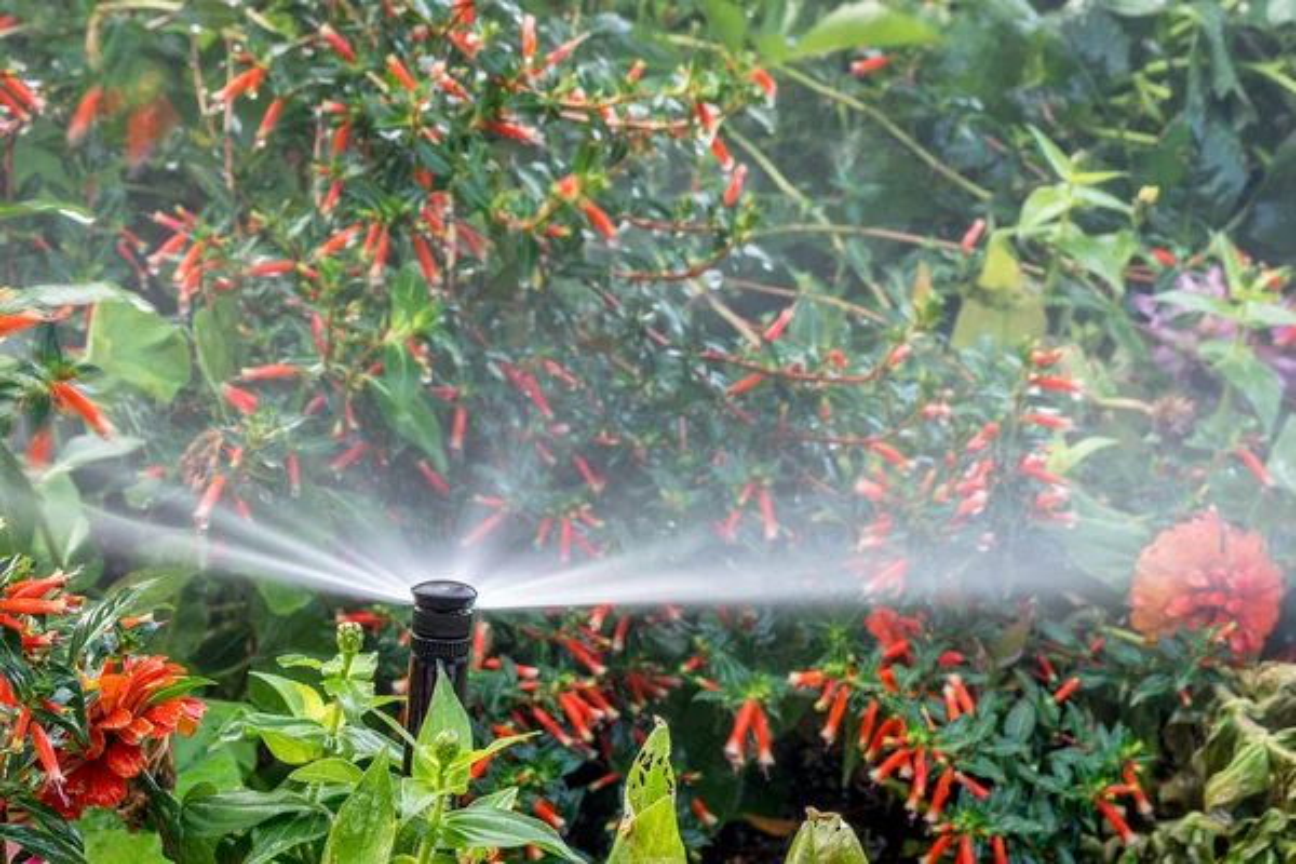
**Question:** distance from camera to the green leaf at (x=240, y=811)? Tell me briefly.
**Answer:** Approximately 88.8 cm.

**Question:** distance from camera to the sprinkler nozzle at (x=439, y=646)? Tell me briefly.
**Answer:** Approximately 93.5 cm.

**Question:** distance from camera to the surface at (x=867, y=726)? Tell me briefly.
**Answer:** Approximately 132.3 cm.

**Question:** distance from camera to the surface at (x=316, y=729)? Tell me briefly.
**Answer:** Approximately 89.3 cm.

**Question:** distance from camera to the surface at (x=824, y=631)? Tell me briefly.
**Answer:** Approximately 138.0 cm.

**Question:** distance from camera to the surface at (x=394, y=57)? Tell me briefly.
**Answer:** Approximately 130.2 cm.

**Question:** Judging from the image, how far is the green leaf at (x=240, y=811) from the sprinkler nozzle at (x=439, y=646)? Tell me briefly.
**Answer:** Somewhere around 10.9 cm.

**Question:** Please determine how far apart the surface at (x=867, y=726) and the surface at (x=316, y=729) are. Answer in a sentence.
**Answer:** That's roughly 50.9 cm.

